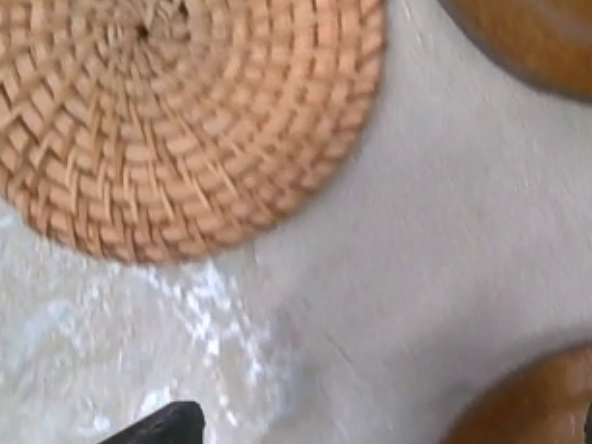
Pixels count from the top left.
Input: From where this photo was taken, how far away is the spot at pixel (396, 311)?
Output: 176 millimetres
Input: Checking: how far is the spot at pixel (207, 55) from my camera right now?
Output: 182 millimetres
Input: Estimate the distance between the camera and the spot at pixel (351, 249).
Output: 179 millimetres
Input: Estimate the real-world distance between the spot at pixel (438, 373) and the spot at pixel (351, 249).
Output: 36 millimetres
Input: Estimate depth: the spot at pixel (178, 161).
Output: 182 millimetres
Input: From this vantage point, how far off is the spot at pixel (81, 166)?
Output: 188 millimetres
Input: Please report the distance between the lens and the spot at pixel (201, 329).
Output: 187 millimetres
